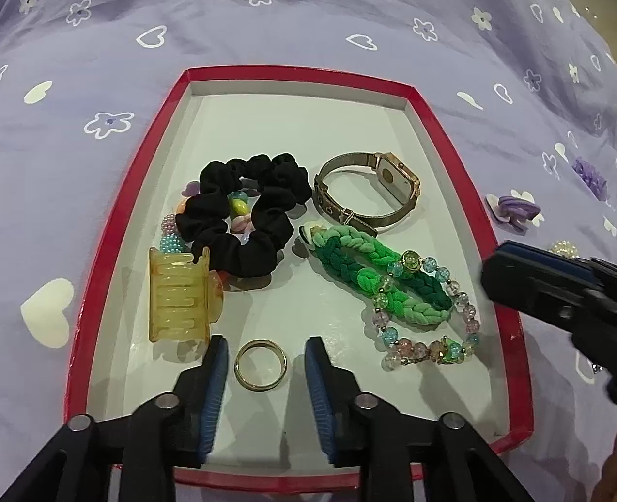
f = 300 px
Q: Need the closer of point x=216, y=367 and the shared red tray at pixel x=517, y=339 to the camera.
A: point x=216, y=367
Q: Is the gap between the camera and point x=296, y=220 smaller than 40 cm?
A: yes
Q: Distance of the shared red tray at pixel x=517, y=339 relative to point x=145, y=264?
A: approximately 20.2 cm
Q: Which one is more distant from the lens: point x=122, y=248 or point x=103, y=306?
A: point x=122, y=248
